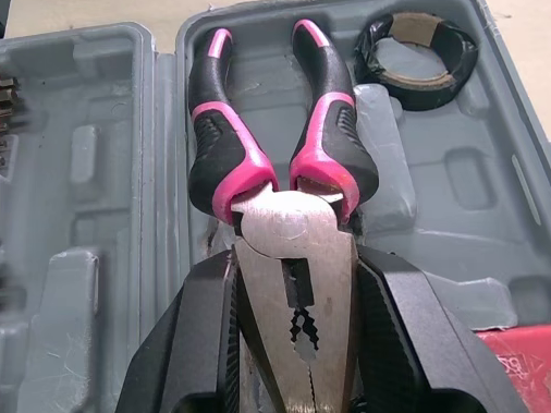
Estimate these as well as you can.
If you stretched a string from the tape roll @ 415,49 straight to point 307,313, how long would it be?
=> 14.3 cm
Is the distance from the camera to point 300,293 smaller than the distance from the camera to the tape roll @ 415,49? (Y/N)
=> Y
I'd like the distance from the camera to point 215,85.
=> 13.2 cm
